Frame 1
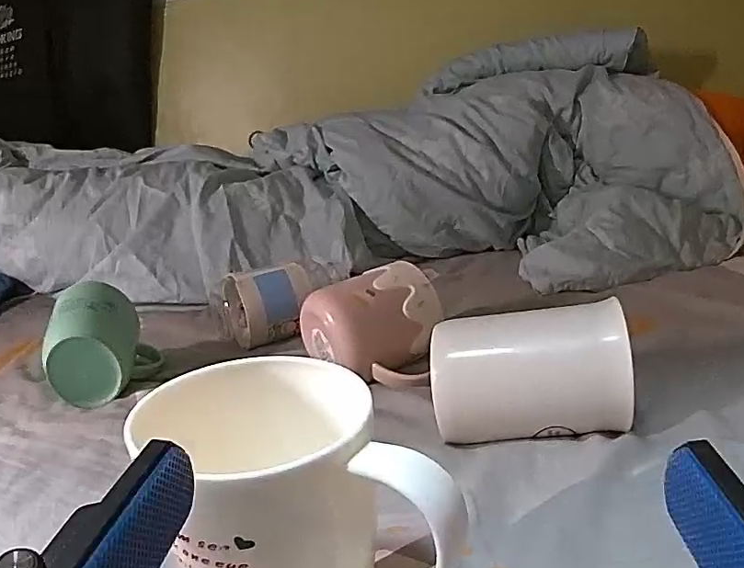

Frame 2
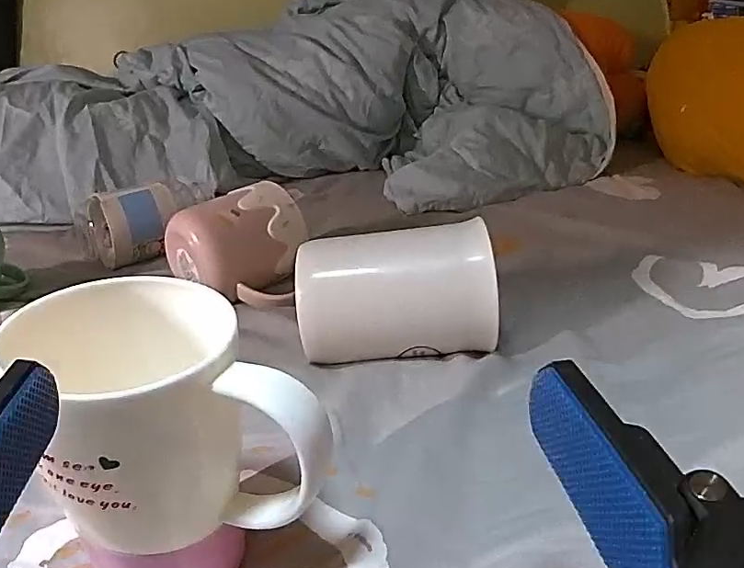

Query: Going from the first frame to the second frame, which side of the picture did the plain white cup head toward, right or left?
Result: left
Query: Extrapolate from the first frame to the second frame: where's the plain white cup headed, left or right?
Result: left
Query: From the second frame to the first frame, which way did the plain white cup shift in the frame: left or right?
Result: right
